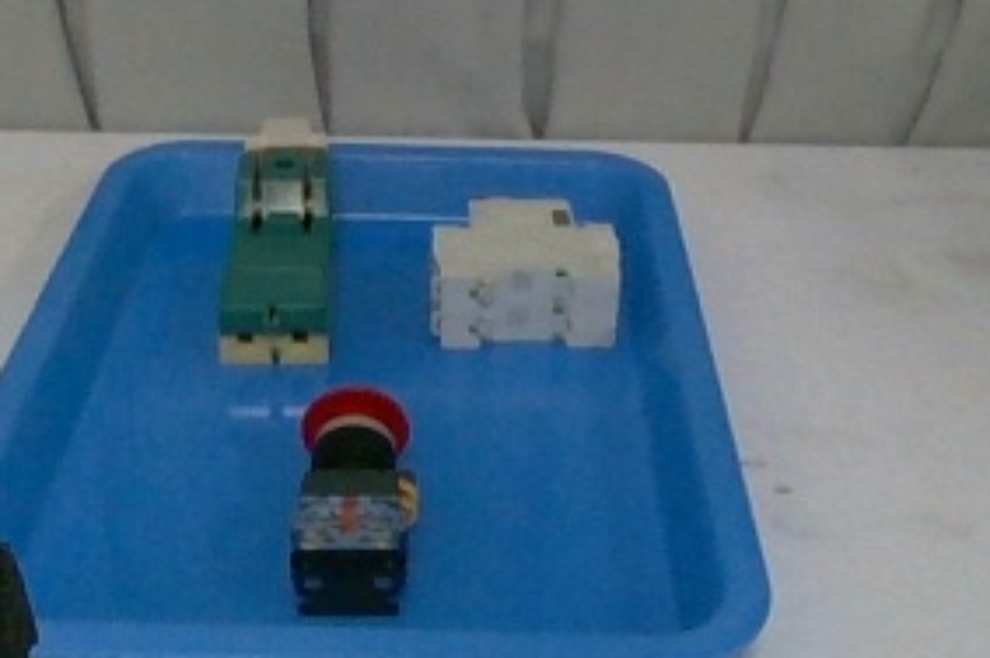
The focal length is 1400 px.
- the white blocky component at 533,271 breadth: 7.6 centimetres
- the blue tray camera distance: 52.3 centimetres
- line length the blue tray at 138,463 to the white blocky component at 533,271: 17.6 centimetres
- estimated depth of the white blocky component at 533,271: 57.6 centimetres
